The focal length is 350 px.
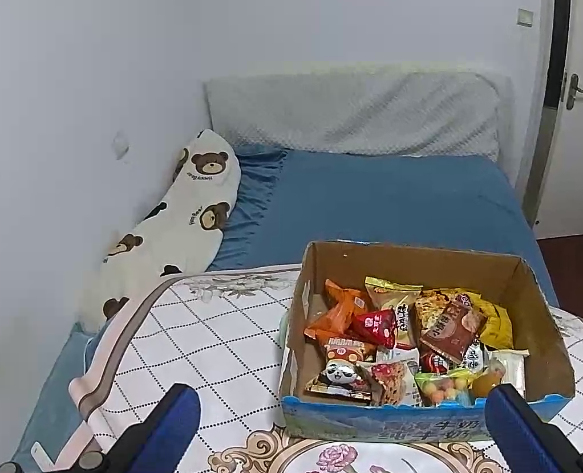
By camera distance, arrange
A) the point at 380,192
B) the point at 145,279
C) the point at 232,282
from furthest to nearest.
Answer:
the point at 380,192, the point at 145,279, the point at 232,282

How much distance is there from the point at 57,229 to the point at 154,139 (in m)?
0.560

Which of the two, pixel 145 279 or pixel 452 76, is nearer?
pixel 145 279

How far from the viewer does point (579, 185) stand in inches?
57.59

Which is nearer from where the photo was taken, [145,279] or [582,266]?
[145,279]

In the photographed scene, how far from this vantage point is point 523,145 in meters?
1.508

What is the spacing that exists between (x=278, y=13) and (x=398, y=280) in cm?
144.2

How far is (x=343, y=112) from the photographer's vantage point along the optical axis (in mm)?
1533

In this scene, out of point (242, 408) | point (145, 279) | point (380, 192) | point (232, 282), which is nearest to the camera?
point (242, 408)

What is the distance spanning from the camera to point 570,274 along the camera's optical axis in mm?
1342

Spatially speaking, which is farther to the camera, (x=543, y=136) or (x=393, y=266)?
(x=543, y=136)

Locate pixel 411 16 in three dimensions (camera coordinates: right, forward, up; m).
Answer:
(0.490, 1.306, 1.021)

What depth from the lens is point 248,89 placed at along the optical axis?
1.563 meters

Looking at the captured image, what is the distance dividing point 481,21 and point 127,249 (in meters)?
1.729

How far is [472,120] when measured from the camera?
1425 mm

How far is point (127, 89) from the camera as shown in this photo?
1.066m

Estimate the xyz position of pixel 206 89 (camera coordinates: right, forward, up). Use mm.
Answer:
(-427, 1586, 718)

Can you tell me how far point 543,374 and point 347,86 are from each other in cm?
143.1

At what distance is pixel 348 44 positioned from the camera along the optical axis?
1.430 m

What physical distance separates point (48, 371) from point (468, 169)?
5.709 ft

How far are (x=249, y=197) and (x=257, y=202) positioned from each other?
1.88 inches

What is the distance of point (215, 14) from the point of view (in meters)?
1.402

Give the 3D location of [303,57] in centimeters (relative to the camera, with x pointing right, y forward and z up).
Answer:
(2.8, 149.2, 83.6)
